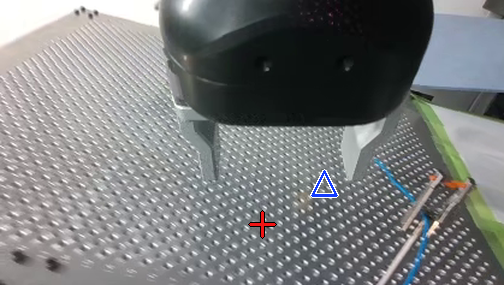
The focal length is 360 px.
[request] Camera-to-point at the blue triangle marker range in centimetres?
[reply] ~52 centimetres.
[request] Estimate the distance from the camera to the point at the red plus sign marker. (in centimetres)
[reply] ~43 centimetres.
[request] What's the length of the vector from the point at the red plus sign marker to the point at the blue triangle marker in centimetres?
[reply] ~14 centimetres.
